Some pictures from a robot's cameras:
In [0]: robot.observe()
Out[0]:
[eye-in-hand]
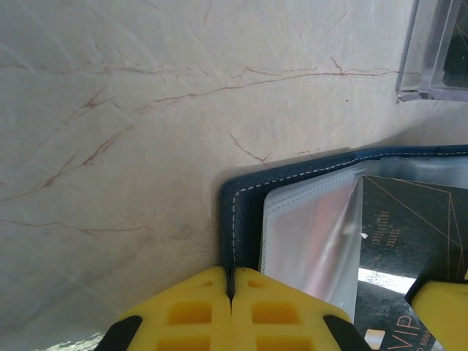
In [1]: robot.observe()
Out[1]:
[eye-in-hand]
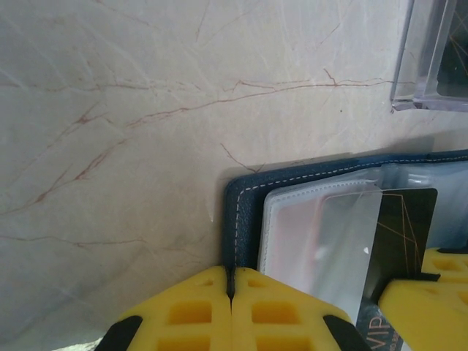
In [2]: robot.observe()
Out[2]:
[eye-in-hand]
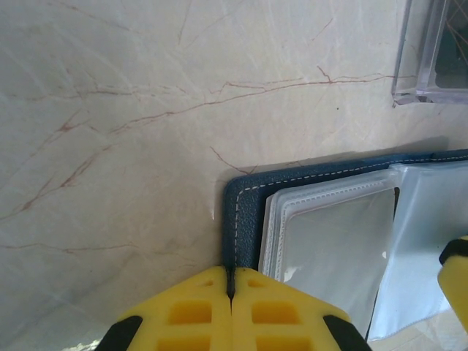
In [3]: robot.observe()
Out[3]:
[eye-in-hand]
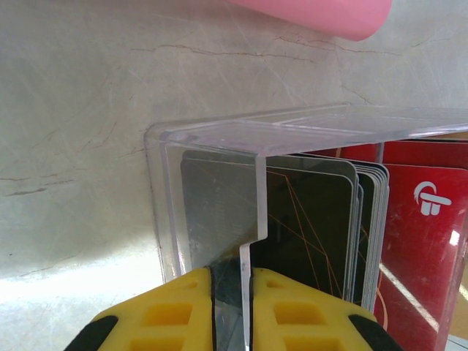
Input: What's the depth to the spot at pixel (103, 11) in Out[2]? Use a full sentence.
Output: From where the picture was taken, the spot at pixel (103, 11) in Out[2] is about 56 mm away.
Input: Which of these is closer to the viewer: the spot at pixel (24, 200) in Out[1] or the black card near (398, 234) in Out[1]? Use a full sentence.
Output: The spot at pixel (24, 200) in Out[1] and the black card near (398, 234) in Out[1] differ in depth, and the closer of them is the spot at pixel (24, 200) in Out[1].
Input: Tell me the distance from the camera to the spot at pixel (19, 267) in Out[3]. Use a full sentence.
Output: Seen from the camera, the spot at pixel (19, 267) in Out[3] lies at a depth of 91 mm.
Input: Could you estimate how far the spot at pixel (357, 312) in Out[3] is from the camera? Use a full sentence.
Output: The z-distance from the camera to the spot at pixel (357, 312) in Out[3] is 63 mm.
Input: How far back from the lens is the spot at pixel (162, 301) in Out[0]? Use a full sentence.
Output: The spot at pixel (162, 301) in Out[0] appears at a camera distance of 68 mm.
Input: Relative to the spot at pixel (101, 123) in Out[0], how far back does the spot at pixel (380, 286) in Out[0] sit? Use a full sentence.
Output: Relative to the camera, the spot at pixel (380, 286) in Out[0] is deeper than the spot at pixel (101, 123) in Out[0] by 55 mm.
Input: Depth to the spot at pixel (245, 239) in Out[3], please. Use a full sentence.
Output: The camera sees the spot at pixel (245, 239) in Out[3] at a depth of 77 mm.
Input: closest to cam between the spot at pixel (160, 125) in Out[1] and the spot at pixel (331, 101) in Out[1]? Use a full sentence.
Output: Between the spot at pixel (160, 125) in Out[1] and the spot at pixel (331, 101) in Out[1], the lens is nearest to the spot at pixel (160, 125) in Out[1].
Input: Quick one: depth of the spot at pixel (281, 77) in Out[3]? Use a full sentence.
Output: From where the picture was taken, the spot at pixel (281, 77) in Out[3] is about 115 mm away.
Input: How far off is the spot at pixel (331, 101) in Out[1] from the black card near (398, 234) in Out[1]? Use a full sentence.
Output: The estimated distance from the spot at pixel (331, 101) in Out[1] to the black card near (398, 234) in Out[1] is 60 mm.
